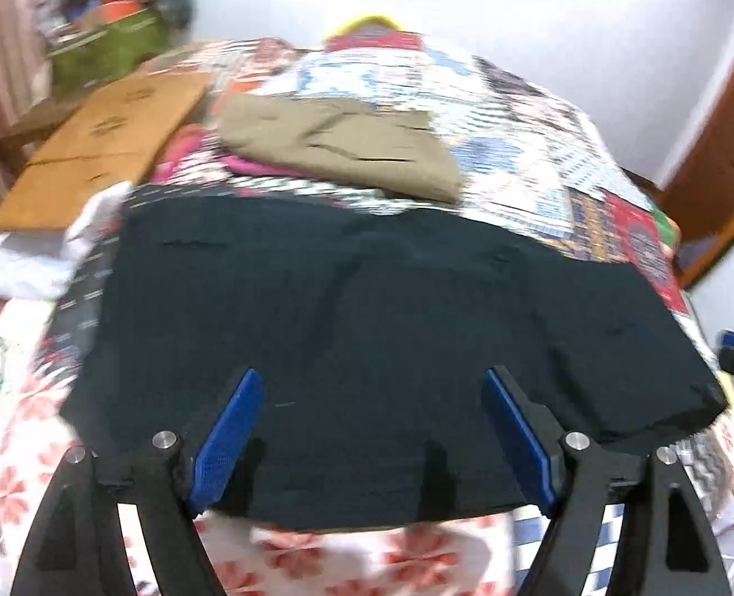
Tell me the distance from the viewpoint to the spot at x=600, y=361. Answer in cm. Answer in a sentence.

From the lens, the spot at x=600, y=361 is about 20.3 cm away.

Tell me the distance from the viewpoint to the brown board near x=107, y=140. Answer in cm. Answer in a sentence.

From the lens, the brown board near x=107, y=140 is about 43.7 cm away.

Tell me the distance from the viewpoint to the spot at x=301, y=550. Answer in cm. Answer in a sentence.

From the lens, the spot at x=301, y=550 is about 15.2 cm away.

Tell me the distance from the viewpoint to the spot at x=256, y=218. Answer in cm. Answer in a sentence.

From the lens, the spot at x=256, y=218 is about 22.7 cm away.

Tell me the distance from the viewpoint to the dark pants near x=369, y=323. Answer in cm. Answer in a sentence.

From the lens, the dark pants near x=369, y=323 is about 20.5 cm away.

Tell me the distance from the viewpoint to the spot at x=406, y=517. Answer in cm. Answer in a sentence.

From the lens, the spot at x=406, y=517 is about 14.3 cm away.

